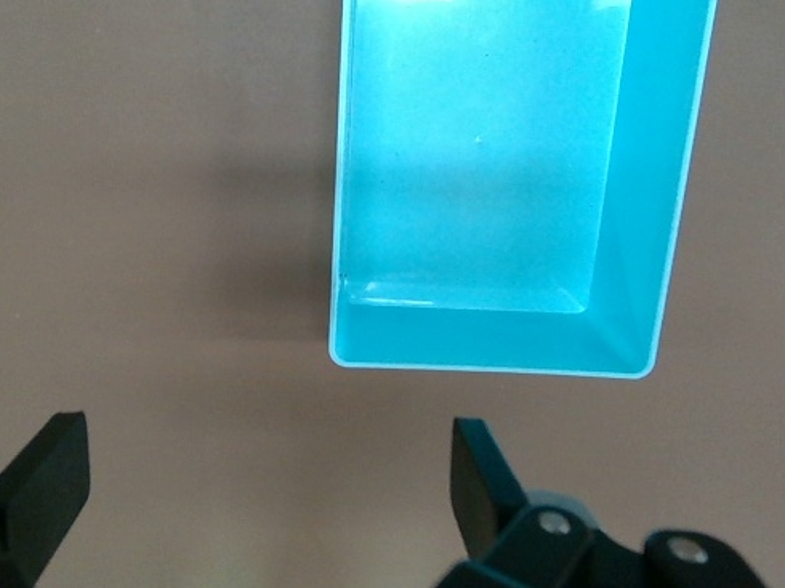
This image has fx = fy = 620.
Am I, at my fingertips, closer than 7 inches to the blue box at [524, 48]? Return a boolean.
False
